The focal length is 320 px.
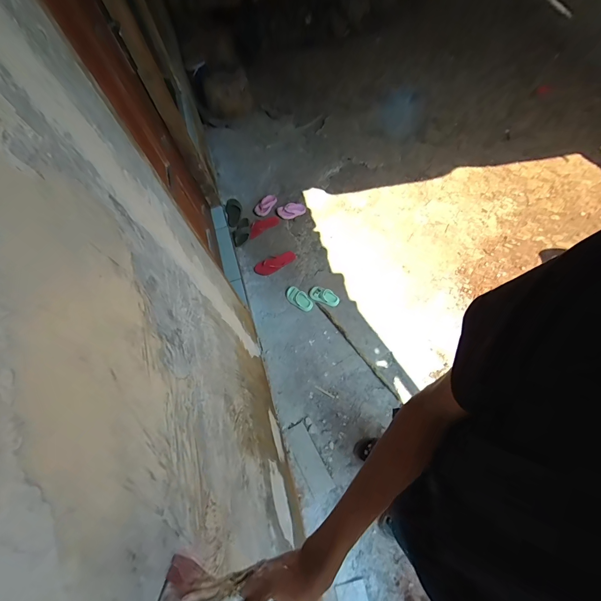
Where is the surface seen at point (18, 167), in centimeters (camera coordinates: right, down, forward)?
(-31.5, -14.9, 35.4)

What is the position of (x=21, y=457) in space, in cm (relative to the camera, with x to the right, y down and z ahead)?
(-22.3, 12.5, 25.2)

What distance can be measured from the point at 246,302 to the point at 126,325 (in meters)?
1.28

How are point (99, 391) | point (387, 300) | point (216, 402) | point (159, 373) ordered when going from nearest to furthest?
1. point (99, 391)
2. point (159, 373)
3. point (216, 402)
4. point (387, 300)

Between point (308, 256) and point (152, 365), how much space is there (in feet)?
4.82

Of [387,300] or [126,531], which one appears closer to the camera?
[126,531]

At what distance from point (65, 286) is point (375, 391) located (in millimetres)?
1390

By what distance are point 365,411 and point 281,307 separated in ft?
2.22

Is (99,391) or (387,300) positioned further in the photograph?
(387,300)

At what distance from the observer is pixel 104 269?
45.5cm

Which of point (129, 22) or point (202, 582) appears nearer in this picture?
point (202, 582)

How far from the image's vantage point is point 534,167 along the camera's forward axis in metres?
2.07

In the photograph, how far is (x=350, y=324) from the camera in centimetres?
166.7

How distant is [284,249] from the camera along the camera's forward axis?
6.381ft

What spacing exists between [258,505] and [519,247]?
190.7cm

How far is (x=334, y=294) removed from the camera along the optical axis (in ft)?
5.68

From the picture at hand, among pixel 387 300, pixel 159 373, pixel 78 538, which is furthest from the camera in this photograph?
pixel 387 300

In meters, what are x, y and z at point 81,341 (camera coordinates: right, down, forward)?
(-0.249, 0.047, 0.359)

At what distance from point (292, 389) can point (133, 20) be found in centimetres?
166.8

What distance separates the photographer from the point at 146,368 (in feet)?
1.58

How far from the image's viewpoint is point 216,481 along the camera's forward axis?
59.7 centimetres

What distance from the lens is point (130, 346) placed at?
460mm

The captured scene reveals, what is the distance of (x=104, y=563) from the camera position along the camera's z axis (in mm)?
300
